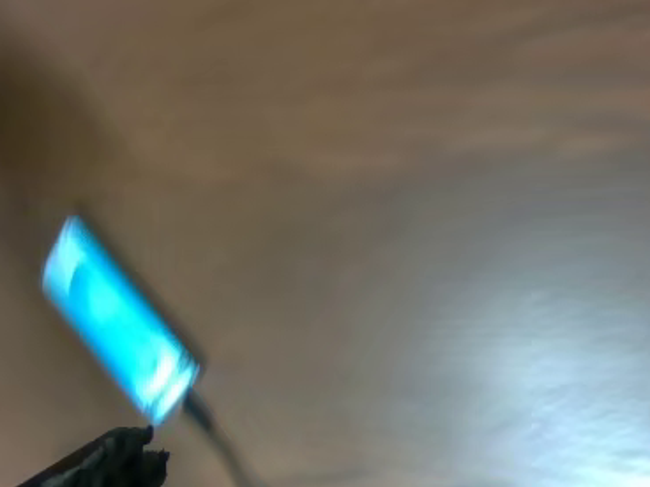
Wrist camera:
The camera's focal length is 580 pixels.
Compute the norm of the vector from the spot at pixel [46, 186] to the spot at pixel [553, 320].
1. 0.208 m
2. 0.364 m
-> 2
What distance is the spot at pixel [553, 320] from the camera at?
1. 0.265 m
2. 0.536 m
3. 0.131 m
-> 1
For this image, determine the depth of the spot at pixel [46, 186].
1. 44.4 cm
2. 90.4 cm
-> 1
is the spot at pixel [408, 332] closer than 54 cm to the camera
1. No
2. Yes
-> 2
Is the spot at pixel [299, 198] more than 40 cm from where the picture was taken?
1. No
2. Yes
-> 1
